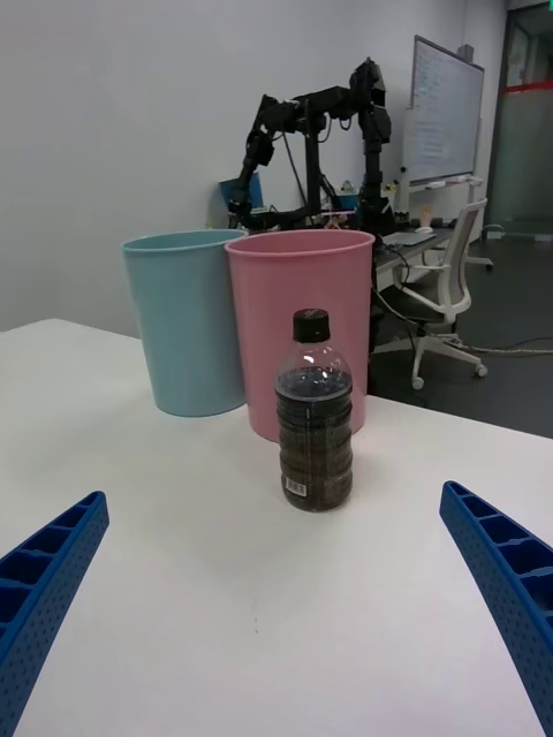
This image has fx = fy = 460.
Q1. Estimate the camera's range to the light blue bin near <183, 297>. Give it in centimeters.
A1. 53.3 centimeters

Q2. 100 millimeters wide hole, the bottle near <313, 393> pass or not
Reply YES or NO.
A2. YES

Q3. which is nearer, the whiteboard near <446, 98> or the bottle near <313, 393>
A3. the bottle

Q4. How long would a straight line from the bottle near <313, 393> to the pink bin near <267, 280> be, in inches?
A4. 5.3 inches

